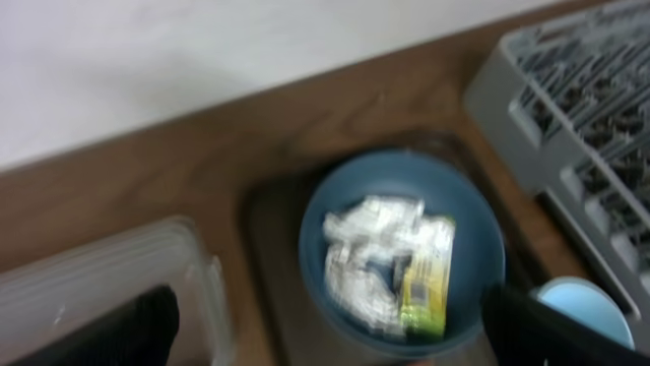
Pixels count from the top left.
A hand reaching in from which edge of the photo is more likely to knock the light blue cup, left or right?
right
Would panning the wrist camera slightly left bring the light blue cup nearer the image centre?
no
